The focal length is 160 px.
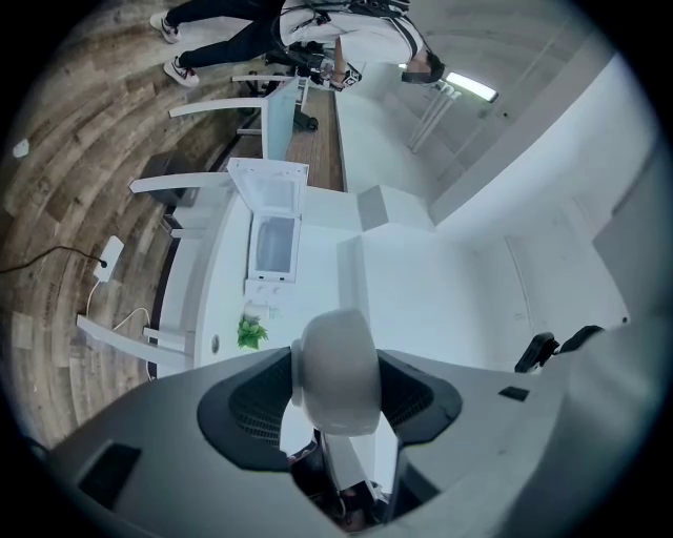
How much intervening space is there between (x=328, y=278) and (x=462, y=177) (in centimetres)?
126.2

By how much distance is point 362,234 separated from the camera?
3.708ft

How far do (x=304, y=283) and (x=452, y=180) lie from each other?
2.430 meters

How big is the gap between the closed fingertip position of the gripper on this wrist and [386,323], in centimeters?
93.7

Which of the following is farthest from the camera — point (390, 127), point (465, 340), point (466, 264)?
point (390, 127)

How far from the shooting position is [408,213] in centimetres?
112.3

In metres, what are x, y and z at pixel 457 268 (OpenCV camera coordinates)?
(1.209, -0.006, 1.346)

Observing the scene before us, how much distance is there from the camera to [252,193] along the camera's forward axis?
516 mm

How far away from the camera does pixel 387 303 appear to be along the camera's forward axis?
3.265ft

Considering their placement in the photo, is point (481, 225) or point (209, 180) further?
point (481, 225)

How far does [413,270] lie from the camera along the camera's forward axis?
1156mm

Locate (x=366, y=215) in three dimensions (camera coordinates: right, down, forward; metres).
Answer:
(0.226, -0.396, 1.131)

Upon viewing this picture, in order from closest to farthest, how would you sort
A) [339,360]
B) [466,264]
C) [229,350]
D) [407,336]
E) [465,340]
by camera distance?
[339,360] < [229,350] < [407,336] < [465,340] < [466,264]

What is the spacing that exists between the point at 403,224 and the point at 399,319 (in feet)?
2.179

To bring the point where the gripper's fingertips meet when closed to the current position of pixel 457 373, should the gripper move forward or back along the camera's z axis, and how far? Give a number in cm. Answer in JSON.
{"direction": "back", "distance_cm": 5.4}

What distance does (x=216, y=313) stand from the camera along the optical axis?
1.354 feet

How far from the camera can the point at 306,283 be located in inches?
41.39

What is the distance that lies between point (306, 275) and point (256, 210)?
540mm

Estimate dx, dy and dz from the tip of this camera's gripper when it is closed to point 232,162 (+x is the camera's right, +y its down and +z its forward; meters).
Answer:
(-0.292, -0.349, 0.233)

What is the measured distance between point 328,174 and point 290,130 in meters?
0.690

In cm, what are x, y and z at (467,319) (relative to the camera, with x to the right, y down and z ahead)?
(120.5, 46.8, 117.2)

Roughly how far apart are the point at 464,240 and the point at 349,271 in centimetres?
127.4

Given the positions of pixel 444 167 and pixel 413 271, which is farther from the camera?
pixel 444 167

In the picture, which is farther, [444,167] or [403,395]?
[444,167]

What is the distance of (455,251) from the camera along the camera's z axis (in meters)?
1.421

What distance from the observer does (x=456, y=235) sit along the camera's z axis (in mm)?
1289

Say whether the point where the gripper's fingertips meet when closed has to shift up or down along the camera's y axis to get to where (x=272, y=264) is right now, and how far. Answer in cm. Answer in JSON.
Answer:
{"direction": "up", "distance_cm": 7.7}
